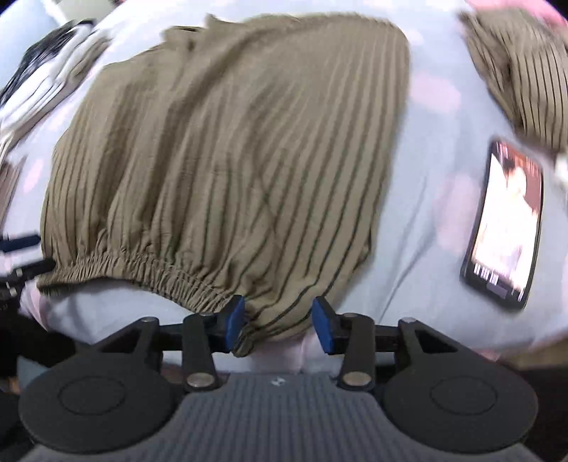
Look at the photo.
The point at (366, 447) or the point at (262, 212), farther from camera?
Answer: The point at (262, 212)
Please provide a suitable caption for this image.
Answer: A gripper reaches for a garment laid out on a pale sheet.
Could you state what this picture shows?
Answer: The picture shows a two-fingered gripper with blue tips positioned at the edge of a greyish-brown garment that is laid out on a pale, spotted cloth beside a phone.
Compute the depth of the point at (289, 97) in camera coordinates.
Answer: ~0.225 metres
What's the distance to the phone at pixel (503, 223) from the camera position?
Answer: ~0.175 metres
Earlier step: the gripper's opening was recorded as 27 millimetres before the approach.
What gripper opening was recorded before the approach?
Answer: The recorded gripper opening was 27 millimetres.
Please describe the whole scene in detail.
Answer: A greyish-brown garment with a ribbed edge lies spread on a pale surface with faint pink spots, with a black-framed phone to its right and more fabric around the edges of the view. At the bottom, a dark gripper with two blue-tipped fingers reaches towards the garment's lower edge.
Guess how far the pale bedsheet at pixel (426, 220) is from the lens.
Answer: ~0.197 metres
